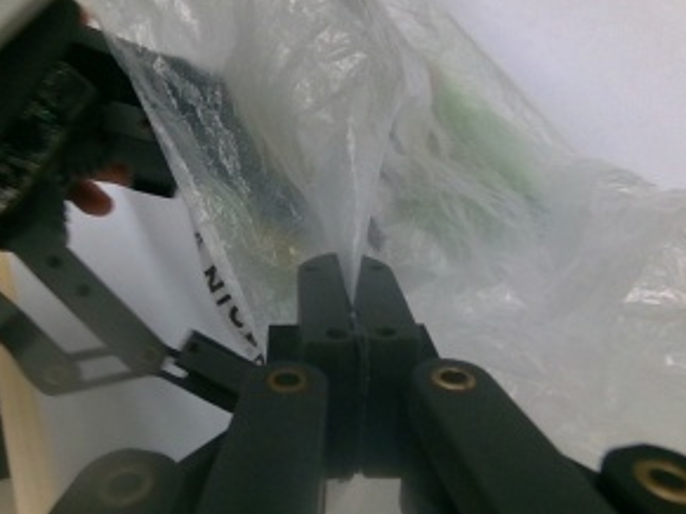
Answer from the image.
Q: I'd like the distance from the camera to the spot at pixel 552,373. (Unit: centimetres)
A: It's 22.5 centimetres away.
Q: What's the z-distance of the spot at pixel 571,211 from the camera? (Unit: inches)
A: I'd estimate 10.0 inches.
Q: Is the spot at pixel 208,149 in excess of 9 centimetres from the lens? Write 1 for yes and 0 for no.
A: 1
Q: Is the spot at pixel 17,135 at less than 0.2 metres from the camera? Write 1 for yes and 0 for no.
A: 1
